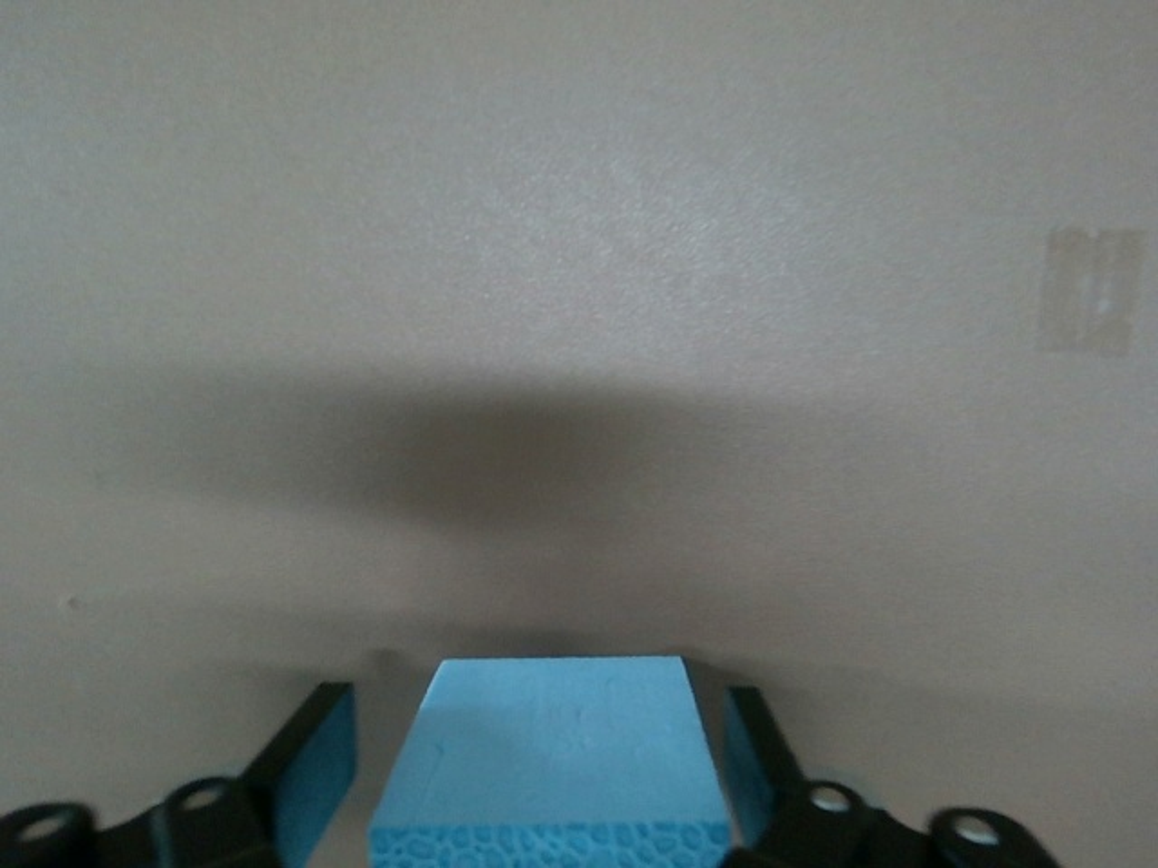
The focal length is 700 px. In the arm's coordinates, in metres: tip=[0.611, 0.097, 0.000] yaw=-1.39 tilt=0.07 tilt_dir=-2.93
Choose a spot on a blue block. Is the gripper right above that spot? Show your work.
Blue block: at (552, 756)
Spot straight below the gripper: (540, 706)
Error right in the picture ≈ 0.004 m
Error up in the picture ≈ 0.007 m, after correcting for the viewing angle (in raw pixels, the point is below the landing spot)
Picture right, in the arm's axes = (cos(yaw), sin(yaw)) = (cos(-1.39), sin(-1.39)) = (0.180, -0.984)
Picture up, in the arm's axes = (-sin(yaw), cos(yaw)) = (0.984, 0.180)
Move = error right × picture right + error up × picture up = 0.004 × (0.180, -0.984) + 0.007 × (0.984, 0.180) = (0.008, -0.003) m
Target = tip + move = (0.611, 0.097) + (0.008, -0.003) = (0.619, 0.094) m
Distance to move = √(0.008² + (-0.003)²) = 0.009 m
Lined up (within 0.02 m)? 0.009 < 0.02, so yes
